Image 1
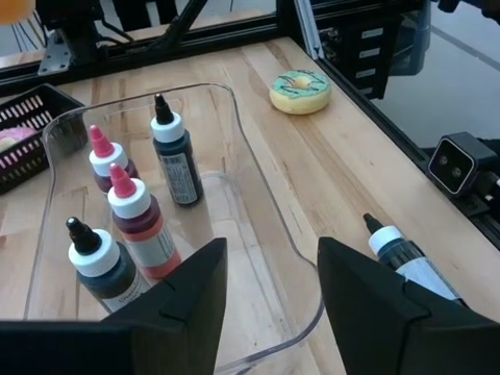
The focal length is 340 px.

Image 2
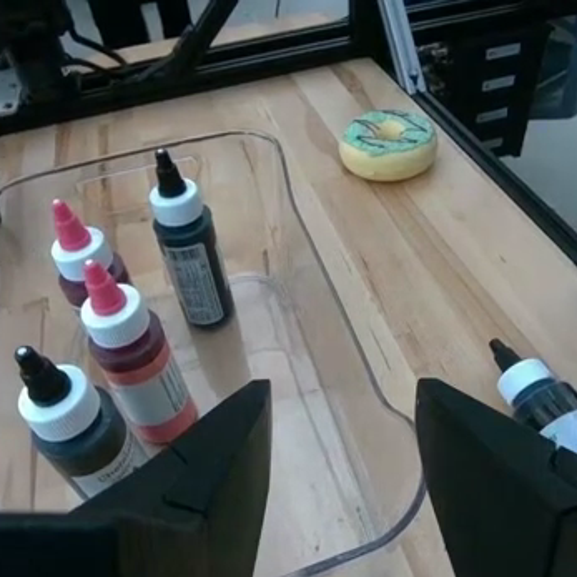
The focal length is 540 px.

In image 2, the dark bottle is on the right.
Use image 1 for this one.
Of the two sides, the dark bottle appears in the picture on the right.
